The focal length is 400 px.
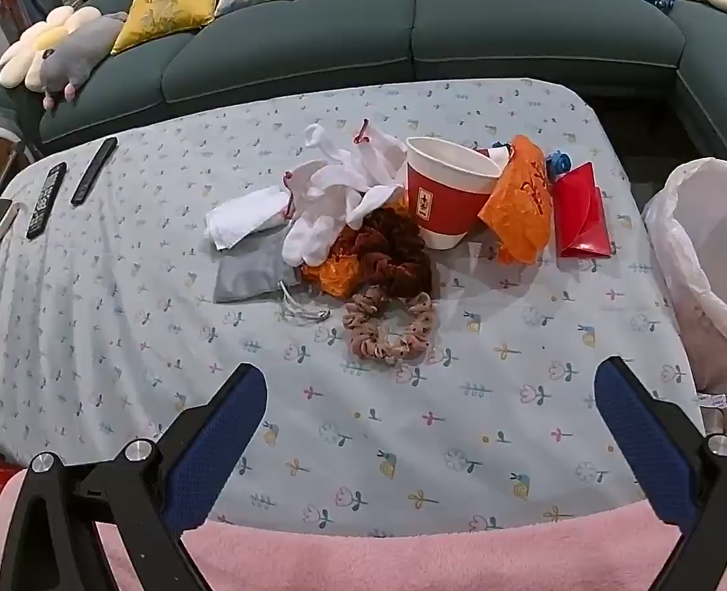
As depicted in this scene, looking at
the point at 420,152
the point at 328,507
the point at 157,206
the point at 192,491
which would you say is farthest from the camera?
the point at 157,206

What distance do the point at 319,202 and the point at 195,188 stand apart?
241 millimetres

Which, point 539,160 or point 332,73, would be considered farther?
point 332,73

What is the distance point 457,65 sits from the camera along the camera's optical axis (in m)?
0.788

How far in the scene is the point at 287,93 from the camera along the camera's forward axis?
896 millimetres

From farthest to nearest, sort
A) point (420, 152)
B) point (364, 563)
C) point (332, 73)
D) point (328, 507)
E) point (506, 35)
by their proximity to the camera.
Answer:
point (332, 73) > point (506, 35) > point (420, 152) > point (328, 507) > point (364, 563)

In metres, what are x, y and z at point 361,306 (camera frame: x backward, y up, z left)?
(-0.339, -0.009, 0.002)

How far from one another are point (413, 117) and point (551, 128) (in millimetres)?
176

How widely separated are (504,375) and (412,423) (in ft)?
0.263

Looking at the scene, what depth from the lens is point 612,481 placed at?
23.4 cm

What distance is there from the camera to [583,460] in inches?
9.78

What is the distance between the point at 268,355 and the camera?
34.7 centimetres

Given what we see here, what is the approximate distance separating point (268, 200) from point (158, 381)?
222 millimetres

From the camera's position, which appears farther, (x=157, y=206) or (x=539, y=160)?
(x=157, y=206)

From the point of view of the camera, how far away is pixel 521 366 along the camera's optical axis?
0.973 feet

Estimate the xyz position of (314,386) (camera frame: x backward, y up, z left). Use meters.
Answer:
(-0.325, -0.074, 0.042)

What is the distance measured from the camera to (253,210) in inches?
16.45

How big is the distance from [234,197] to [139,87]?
2.780 feet

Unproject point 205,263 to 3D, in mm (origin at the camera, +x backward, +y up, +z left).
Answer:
(-418, 30, 174)

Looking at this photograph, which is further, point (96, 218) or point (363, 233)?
point (96, 218)

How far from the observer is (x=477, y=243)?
1.185 ft

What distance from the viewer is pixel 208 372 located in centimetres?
35.0

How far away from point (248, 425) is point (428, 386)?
0.218m
